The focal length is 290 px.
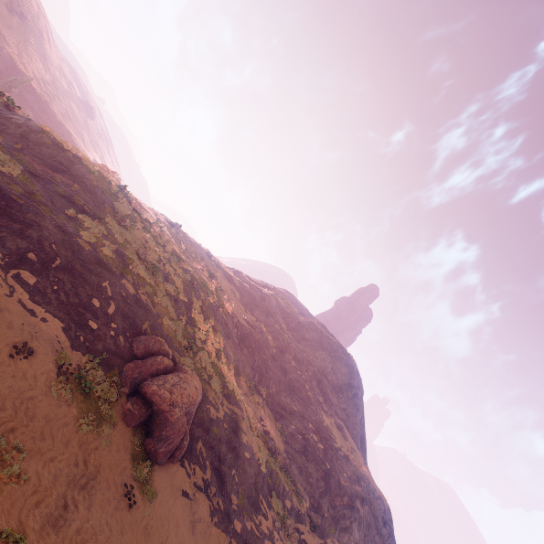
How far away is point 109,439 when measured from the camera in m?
10.5

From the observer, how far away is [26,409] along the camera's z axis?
8309 mm

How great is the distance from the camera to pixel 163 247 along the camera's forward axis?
2344 centimetres

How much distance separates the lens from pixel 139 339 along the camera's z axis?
47.1ft

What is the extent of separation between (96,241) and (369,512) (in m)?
34.1

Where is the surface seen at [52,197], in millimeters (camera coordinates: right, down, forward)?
(-11557, -3870, 15190)

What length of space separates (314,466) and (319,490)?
1787mm

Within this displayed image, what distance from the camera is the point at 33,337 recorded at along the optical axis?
398 inches

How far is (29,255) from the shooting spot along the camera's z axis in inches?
470

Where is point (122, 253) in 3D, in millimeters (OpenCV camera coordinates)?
(-8764, -1042, 16848)

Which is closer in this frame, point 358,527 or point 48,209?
point 48,209

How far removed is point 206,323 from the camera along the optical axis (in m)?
23.1

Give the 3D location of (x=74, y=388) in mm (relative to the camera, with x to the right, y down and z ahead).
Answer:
(-7234, 4253, 10390)

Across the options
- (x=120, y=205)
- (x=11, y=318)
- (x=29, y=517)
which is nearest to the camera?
(x=29, y=517)

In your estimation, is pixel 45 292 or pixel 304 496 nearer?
pixel 45 292

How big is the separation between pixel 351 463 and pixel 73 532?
98.3ft

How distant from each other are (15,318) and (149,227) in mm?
14305

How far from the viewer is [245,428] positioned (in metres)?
19.1

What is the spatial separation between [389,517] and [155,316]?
3456cm

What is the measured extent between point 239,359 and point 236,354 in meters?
0.61

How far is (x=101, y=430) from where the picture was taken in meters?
10.4

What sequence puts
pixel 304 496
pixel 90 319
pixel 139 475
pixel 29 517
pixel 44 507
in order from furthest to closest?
pixel 304 496 > pixel 90 319 > pixel 139 475 > pixel 44 507 > pixel 29 517

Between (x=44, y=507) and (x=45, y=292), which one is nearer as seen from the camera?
(x=44, y=507)
